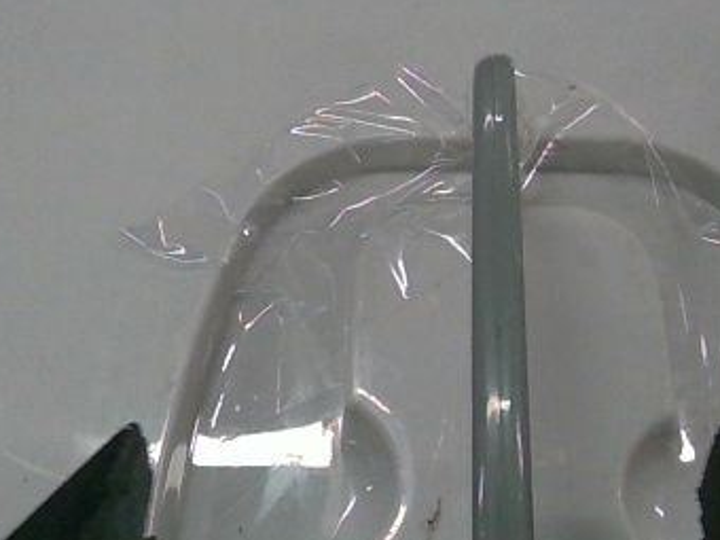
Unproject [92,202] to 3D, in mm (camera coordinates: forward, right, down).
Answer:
(149, -47, -12)

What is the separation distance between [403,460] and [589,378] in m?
0.030

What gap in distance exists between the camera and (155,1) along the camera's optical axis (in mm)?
180

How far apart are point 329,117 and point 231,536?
0.076 meters

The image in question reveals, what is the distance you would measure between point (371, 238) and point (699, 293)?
5.4 cm

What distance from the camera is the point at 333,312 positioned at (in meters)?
0.137

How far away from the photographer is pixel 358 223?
0.148 metres

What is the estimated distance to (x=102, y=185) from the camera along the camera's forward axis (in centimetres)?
15.1

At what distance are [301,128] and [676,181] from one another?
0.067 m

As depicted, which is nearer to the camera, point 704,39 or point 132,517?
point 132,517

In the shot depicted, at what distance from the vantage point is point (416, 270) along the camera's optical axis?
0.456 feet

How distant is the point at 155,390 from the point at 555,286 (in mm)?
64

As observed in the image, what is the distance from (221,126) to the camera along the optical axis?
0.517ft

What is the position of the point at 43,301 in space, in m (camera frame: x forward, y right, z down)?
(0.138, -0.051, 0.005)

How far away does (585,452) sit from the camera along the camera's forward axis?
120mm

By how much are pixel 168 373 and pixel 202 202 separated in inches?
1.28

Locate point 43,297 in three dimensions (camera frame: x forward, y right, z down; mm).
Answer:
(138, -52, 4)

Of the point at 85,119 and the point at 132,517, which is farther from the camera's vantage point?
the point at 85,119

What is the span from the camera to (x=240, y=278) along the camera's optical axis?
14.2cm

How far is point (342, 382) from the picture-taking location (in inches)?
5.13
